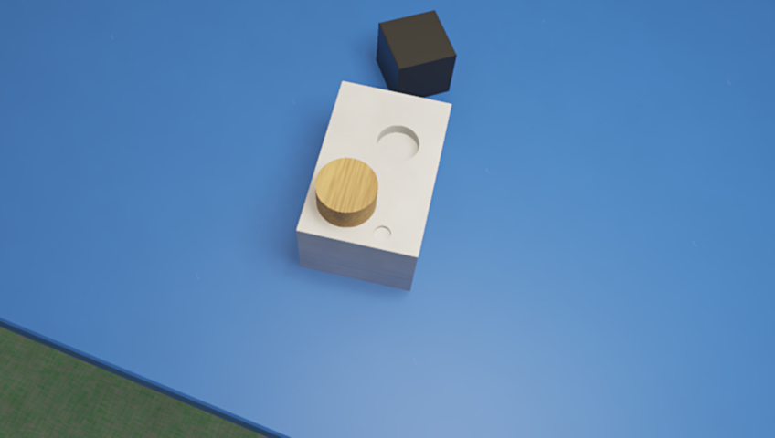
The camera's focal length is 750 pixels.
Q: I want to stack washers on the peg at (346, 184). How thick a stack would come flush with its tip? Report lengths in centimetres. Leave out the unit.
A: 2.3
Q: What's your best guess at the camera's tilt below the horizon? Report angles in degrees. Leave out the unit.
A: 63
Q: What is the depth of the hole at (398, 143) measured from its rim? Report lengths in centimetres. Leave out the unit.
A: 1.0
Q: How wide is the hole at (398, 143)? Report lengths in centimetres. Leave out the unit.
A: 3.2
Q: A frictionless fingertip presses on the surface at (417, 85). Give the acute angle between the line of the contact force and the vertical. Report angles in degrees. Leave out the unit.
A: 90
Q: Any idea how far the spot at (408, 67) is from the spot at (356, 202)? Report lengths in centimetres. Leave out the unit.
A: 15.7
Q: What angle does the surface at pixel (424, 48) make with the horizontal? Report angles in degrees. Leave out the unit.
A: 0
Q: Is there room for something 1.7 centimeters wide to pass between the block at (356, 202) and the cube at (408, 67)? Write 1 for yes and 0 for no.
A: 1
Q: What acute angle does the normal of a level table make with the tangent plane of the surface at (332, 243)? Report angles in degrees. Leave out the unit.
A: 1
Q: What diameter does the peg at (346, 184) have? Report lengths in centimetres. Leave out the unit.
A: 4.3
